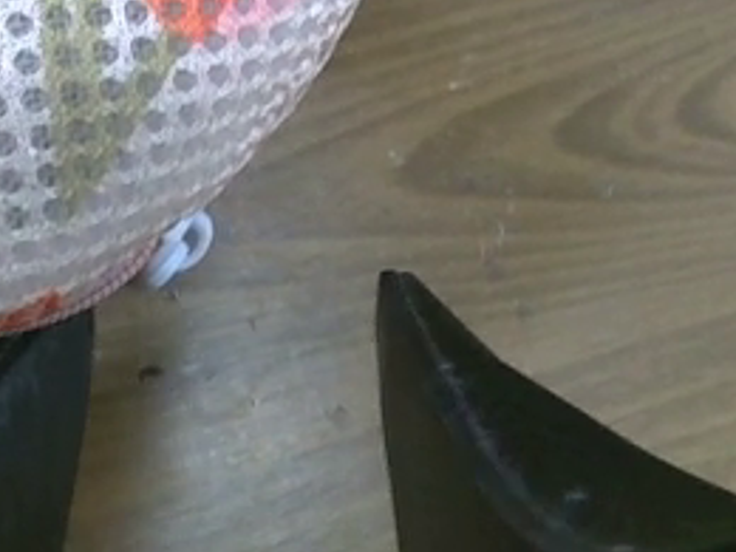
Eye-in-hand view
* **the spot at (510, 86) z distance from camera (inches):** 8.3
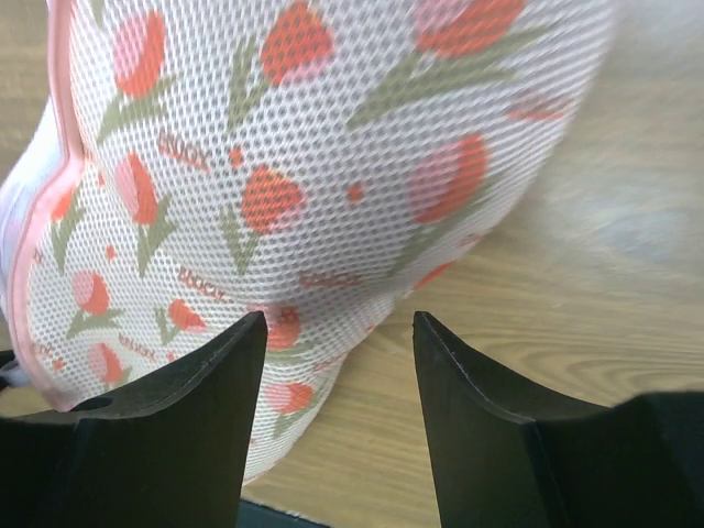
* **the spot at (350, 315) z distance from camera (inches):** 6.3
